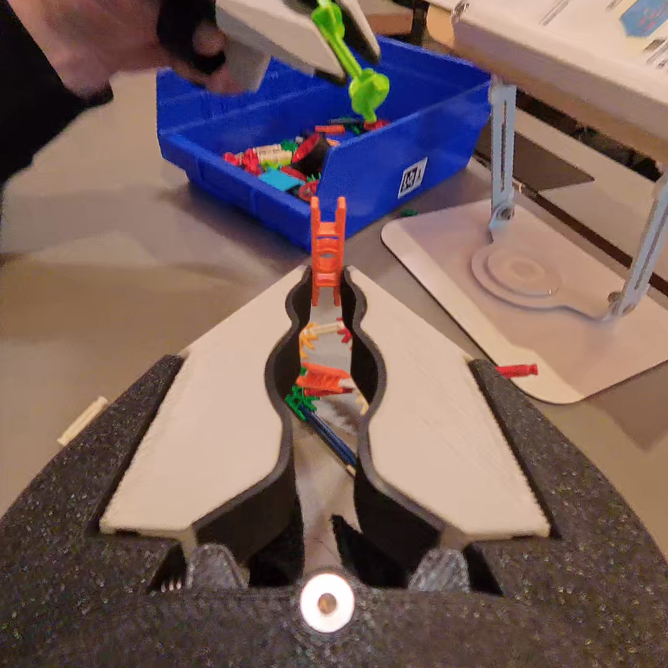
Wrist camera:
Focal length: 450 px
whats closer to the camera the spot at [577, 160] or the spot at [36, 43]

The spot at [36, 43].

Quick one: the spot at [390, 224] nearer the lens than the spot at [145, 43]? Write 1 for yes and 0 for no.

0

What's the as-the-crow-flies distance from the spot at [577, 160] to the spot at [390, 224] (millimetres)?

313mm.

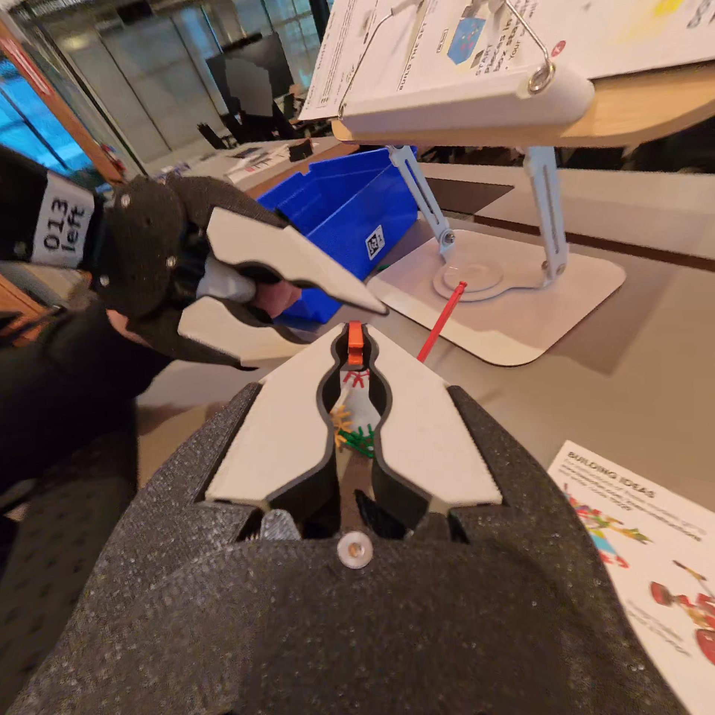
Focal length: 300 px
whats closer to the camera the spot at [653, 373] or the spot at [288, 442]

The spot at [288, 442].

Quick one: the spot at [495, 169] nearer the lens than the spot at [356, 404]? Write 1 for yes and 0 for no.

0

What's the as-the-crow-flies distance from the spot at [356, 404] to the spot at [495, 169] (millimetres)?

527mm.

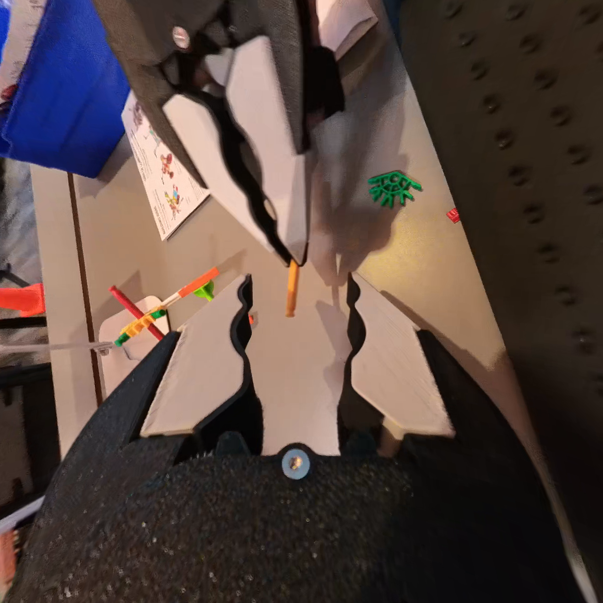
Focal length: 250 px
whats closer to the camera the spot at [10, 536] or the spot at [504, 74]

The spot at [504, 74].

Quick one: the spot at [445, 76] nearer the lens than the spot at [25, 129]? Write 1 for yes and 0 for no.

1

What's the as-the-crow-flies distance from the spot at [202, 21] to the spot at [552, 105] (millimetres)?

167mm.

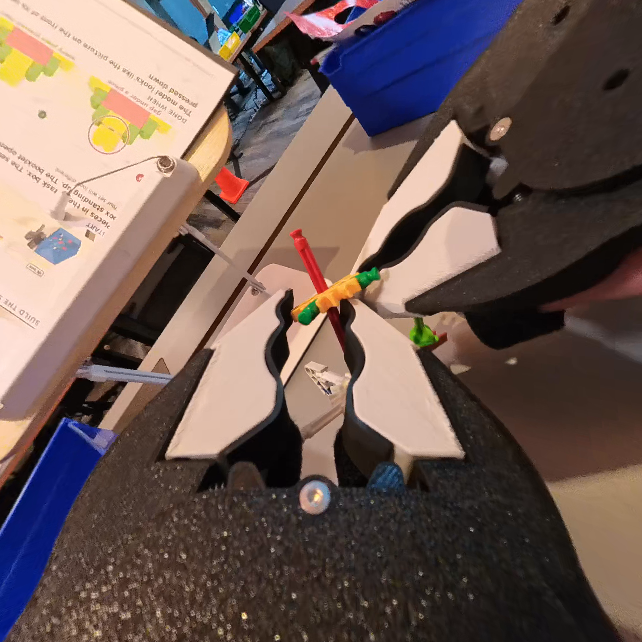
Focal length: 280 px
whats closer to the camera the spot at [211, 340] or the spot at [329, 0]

The spot at [211, 340].

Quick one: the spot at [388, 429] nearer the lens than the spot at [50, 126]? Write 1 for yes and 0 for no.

1

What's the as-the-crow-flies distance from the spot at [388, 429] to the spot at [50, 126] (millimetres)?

305mm.

